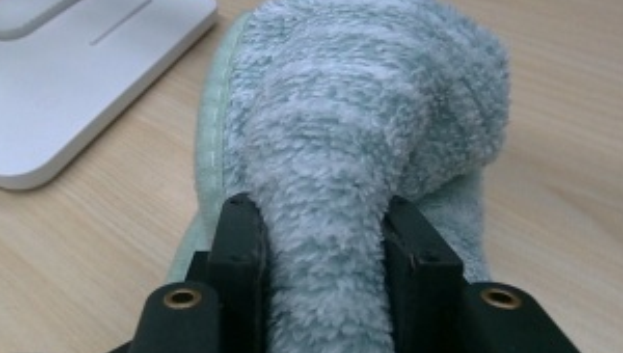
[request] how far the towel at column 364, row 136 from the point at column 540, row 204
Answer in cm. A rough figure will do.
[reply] 13
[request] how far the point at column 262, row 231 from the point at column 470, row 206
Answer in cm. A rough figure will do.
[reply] 8
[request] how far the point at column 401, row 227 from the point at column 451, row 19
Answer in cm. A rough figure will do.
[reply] 7
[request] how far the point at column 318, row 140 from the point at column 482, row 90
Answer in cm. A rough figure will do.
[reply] 5
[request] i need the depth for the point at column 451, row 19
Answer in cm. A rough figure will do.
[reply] 12
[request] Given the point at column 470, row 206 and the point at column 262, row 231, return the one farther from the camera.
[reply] point at column 470, row 206
